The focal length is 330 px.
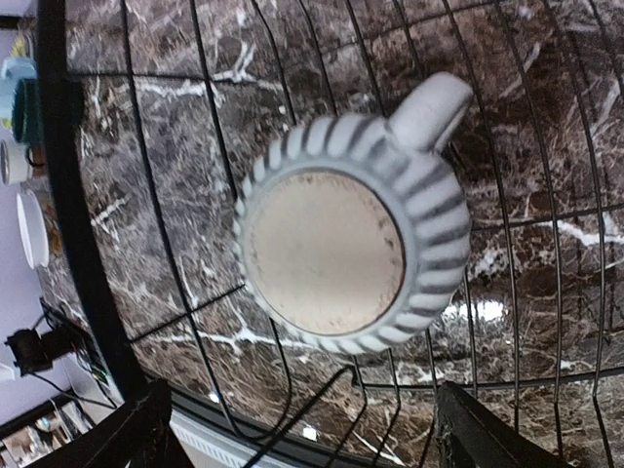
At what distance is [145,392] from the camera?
3.15 inches

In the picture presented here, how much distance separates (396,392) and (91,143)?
43.4 centimetres

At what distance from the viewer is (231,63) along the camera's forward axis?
229 millimetres

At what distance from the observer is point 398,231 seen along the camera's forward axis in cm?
9.9

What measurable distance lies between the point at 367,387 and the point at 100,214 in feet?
1.21

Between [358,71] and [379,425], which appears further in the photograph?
[379,425]

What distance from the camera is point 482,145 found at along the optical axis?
0.16 m

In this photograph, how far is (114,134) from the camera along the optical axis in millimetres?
324

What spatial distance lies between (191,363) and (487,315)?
0.31 metres

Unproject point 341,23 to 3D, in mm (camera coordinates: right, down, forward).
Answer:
(25, -135, 184)

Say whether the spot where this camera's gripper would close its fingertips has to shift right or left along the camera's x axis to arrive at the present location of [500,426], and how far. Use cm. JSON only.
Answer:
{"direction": "right", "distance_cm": 4.8}

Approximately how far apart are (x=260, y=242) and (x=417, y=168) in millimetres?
60

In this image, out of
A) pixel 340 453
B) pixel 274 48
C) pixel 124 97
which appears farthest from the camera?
pixel 124 97

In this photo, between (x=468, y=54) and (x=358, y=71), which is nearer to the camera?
(x=468, y=54)

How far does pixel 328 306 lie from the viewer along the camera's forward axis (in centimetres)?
11.3

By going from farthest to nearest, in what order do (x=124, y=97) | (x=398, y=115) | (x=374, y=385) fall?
(x=124, y=97)
(x=374, y=385)
(x=398, y=115)

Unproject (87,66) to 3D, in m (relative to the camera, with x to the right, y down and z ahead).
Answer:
(-0.281, -0.219, 0.335)

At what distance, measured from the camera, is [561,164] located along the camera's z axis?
143 millimetres

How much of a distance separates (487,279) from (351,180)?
130 mm

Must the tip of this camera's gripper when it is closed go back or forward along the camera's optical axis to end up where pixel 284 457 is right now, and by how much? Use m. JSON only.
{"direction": "back", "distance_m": 0.034}

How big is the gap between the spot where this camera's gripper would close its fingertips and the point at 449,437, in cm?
4.7

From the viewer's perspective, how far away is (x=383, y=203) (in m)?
0.10

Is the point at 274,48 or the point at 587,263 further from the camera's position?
the point at 274,48

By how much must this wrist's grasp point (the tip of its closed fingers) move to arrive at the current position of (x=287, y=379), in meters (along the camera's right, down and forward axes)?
(-0.014, 0.076, 0.184)

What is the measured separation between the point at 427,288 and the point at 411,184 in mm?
33

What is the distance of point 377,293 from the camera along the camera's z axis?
10.3cm

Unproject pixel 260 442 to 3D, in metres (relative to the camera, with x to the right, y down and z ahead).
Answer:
(-0.047, 0.233, 0.325)
